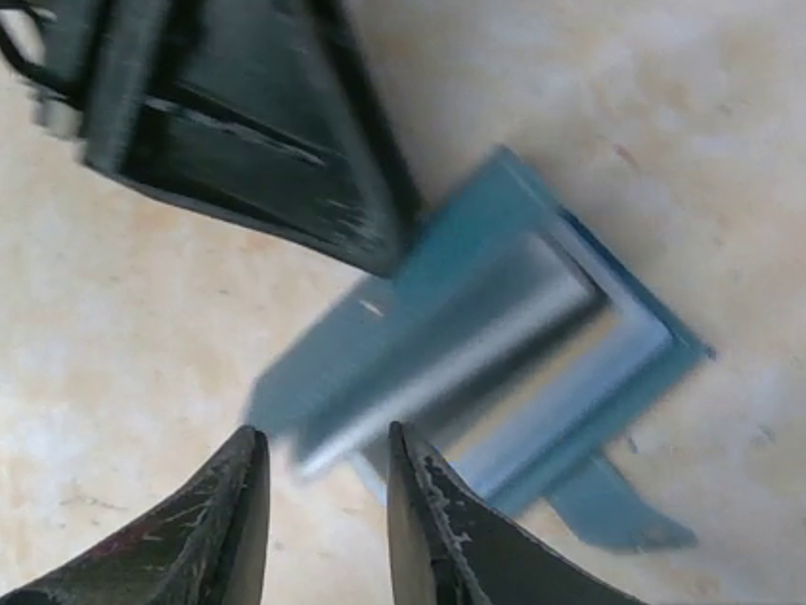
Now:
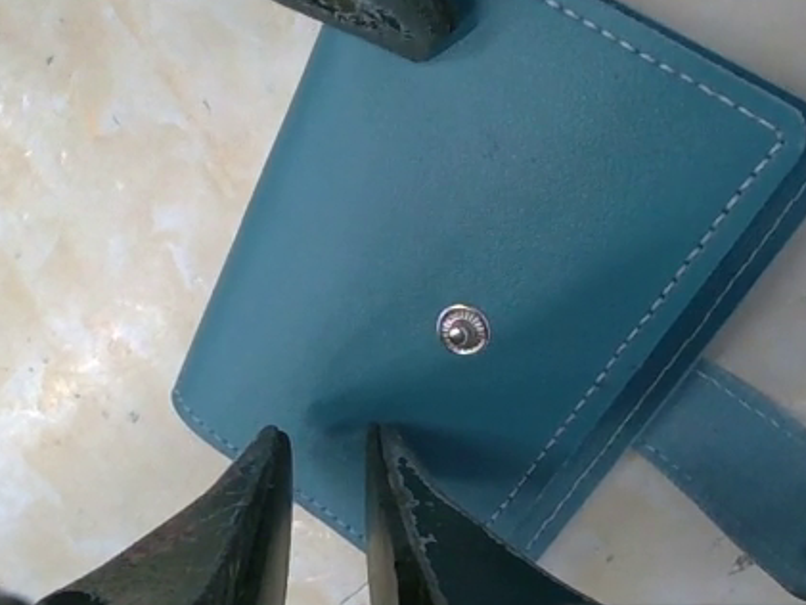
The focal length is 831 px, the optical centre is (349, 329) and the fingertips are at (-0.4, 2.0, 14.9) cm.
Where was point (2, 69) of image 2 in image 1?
[227, 312]
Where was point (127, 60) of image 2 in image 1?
[315, 311]
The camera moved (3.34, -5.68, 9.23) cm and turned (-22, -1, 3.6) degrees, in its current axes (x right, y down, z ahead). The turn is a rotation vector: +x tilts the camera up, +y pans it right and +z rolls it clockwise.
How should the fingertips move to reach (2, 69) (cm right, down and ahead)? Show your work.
In image 1: (227, 312)
Lens distortion: small
Without the rotation = (227, 312) rotated by (22, 1, -3.6) degrees = (221, -18)
Shift in x = 221 − 2 = 219 px
Pixels from centre = 221 − 349 = -128 px
Depth = (focal length × move right − pixels from centre × move ahead) ÷ shift = (831 × 3.34 − (-128) × 9.23) ÷ 219 = (2775.54 − (-1181.44)) ÷ 219 = 3956.98 ÷ 219 = 18.1 cm
Right of the camera = (x − centre x) × depth ÷ focal length = (2 − 349) × 18.1 ÷ 831 = -7.6 cm
Down from the camera = (y − centre y) × depth ÷ focal length = (69 − 329) × 18.1 ÷ 831 = -5.7 cm
Offset = (right, down, depth) − fingertips = (-7.6, -5.7, 18.1) − (-0.4, 2.0, 14.9) = (-7.2, -7.7, 3.2) cm
If I closed now, would that point be between the fingertips? no
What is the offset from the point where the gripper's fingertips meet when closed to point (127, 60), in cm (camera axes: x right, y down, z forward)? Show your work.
In image 1: (315, 311)
Lens distortion: small
Without the rotation = (315, 311) rotated by (22, 1, -3.6) degrees = (315, -26)
Shift in x = 315 − 127 = 188 px
Pixels from centre = 315 − 349 = -34 px
Depth = (focal length × move right − pixels from centre × move ahead) ÷ shift = (831 × 3.34 − (-34) × 9.23) ÷ 188 = (2775.54 − (-313.82)) ÷ 188 = 3089.36 ÷ 188 = 16.4 cm
Right of the camera = (x − centre x) × depth ÷ focal length = (127 − 349) × 16.4 ÷ 831 = -4.4 cm
Down from the camera = (y − centre y) × depth ÷ focal length = (60 − 329) × 16.4 ÷ 831 = -5.3 cm
Offset = (right, down, depth) − fingertips = (-4.4, -5.3, 16.4) − (-0.4, 2.0, 14.9) = (-4.0, -7.3, 1.5) cm
If I closed now, would that point be between the fingertips? no
